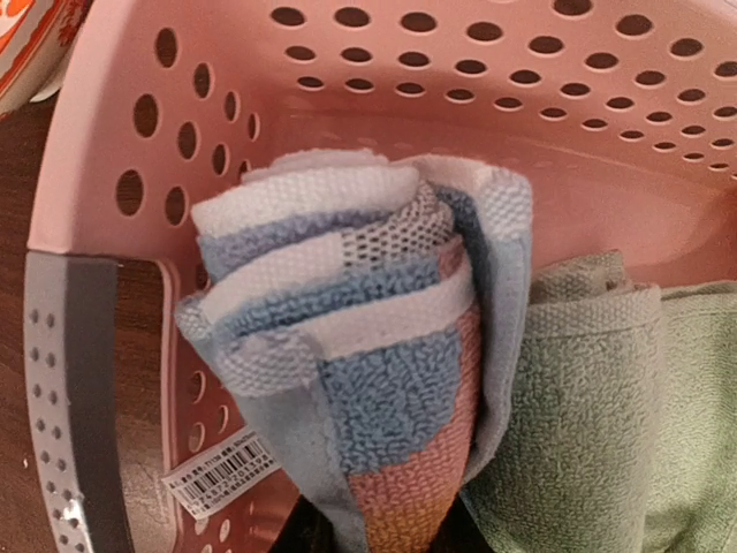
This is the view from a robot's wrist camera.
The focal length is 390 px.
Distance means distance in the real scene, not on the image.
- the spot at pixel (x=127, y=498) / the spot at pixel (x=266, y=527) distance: 6.7 cm
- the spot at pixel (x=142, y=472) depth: 13.1 cm
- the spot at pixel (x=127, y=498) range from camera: 13.1 cm
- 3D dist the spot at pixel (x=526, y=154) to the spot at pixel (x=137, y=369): 17.1 cm
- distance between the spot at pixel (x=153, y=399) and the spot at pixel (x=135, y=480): 4.4 cm
